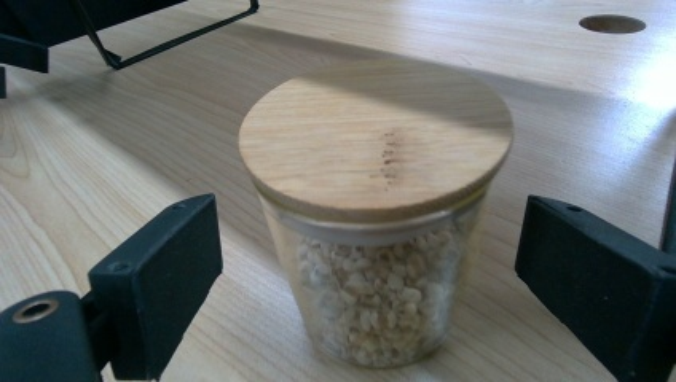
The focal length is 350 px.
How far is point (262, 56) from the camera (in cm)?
33.9
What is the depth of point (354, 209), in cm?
6.5
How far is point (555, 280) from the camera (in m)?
0.083
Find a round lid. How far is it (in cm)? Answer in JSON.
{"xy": [377, 137], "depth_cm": 8.0}
